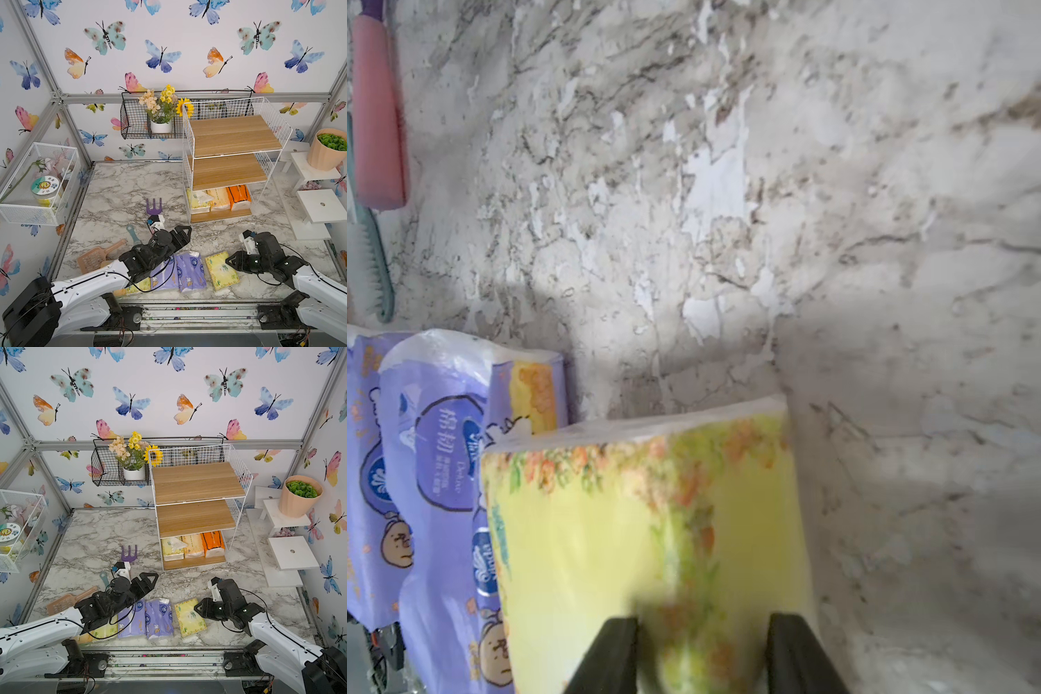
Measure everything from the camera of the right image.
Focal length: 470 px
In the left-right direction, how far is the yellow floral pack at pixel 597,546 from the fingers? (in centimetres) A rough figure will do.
left by 2

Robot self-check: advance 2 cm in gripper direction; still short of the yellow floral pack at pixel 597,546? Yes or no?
no

